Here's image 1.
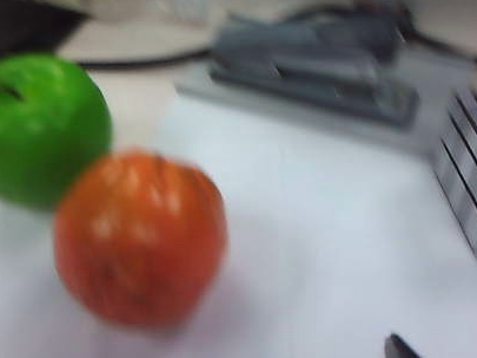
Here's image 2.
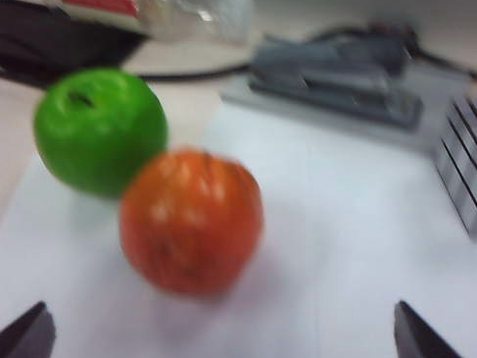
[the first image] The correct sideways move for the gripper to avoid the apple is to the right.
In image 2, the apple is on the left.
